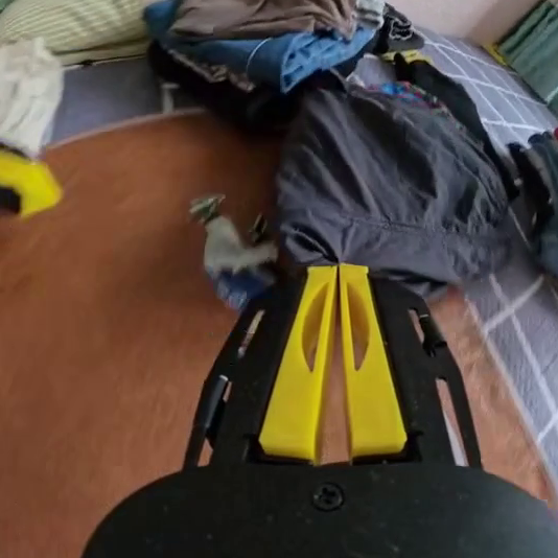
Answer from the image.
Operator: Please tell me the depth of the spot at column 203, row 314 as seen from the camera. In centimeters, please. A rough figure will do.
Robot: About 32 cm.
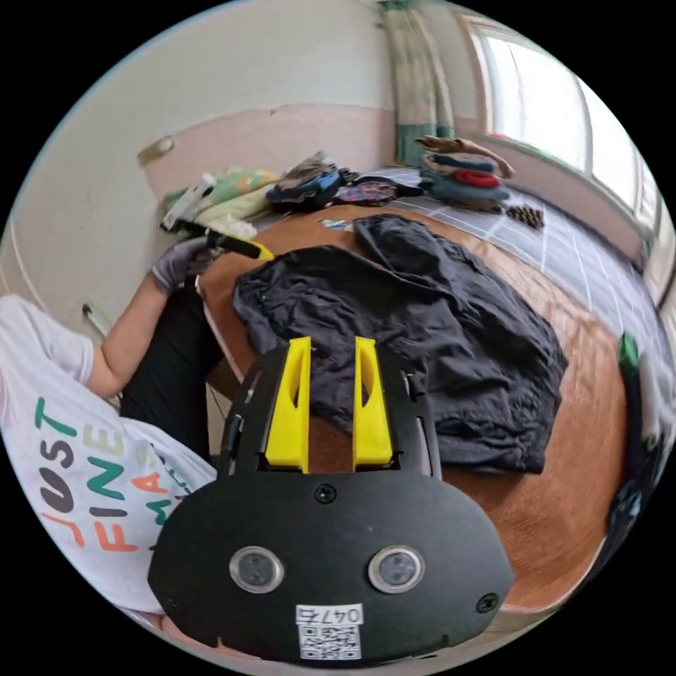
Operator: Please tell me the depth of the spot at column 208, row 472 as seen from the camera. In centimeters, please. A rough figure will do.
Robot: About 30 cm.
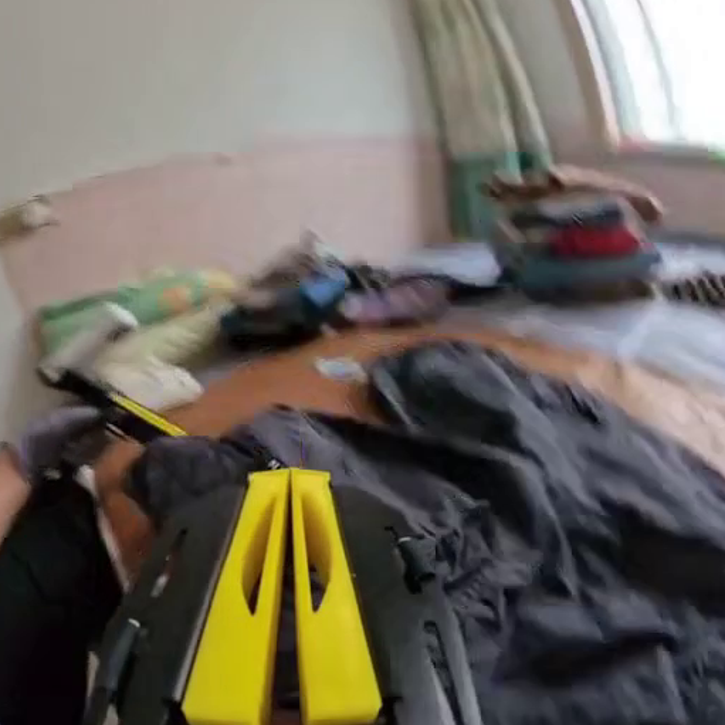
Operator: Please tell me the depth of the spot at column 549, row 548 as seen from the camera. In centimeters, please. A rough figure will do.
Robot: About 29 cm.
